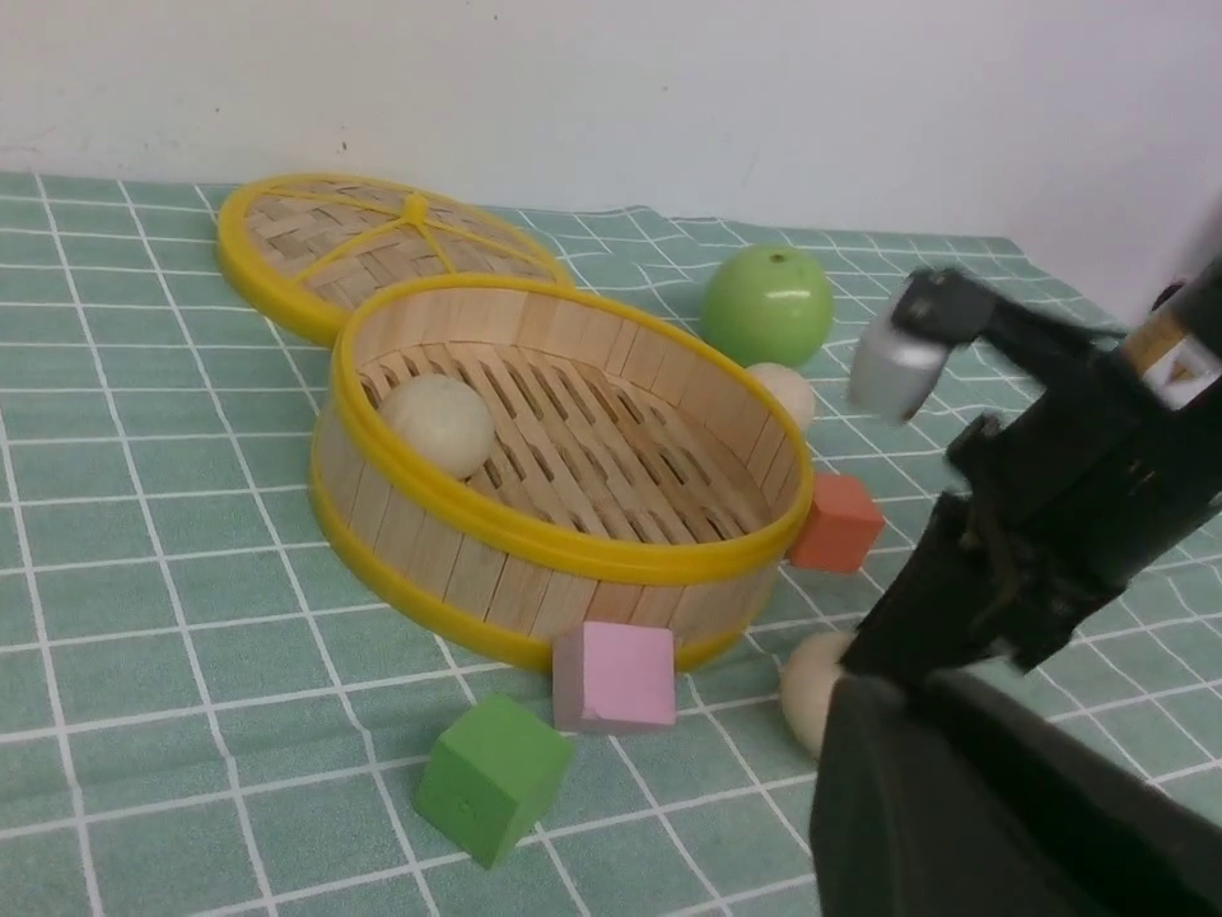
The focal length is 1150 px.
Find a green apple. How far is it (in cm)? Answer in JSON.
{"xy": [765, 306], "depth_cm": 69.5}
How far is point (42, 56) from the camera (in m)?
0.662
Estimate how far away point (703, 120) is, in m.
0.873
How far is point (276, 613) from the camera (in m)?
0.440
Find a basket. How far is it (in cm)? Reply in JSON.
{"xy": [528, 534], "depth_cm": 42.0}
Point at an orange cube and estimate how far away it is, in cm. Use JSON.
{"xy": [834, 524], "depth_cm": 54.8}
